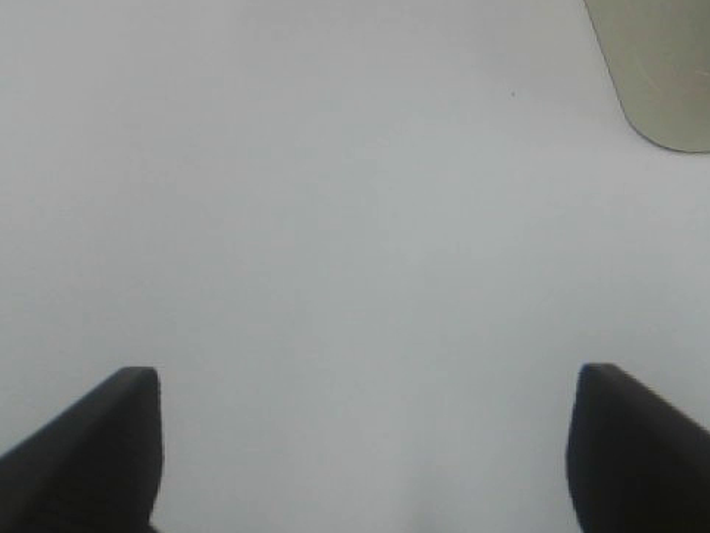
1. What's the range from the camera to point (156, 90)? Give it in cm.
44.3 cm
2. Please determine how far apart point (224, 58) and point (156, 90) are. Give it in cm.
4.8 cm
3. What's the depth of point (95, 317) in this frame? Give it in cm.
36.8 cm
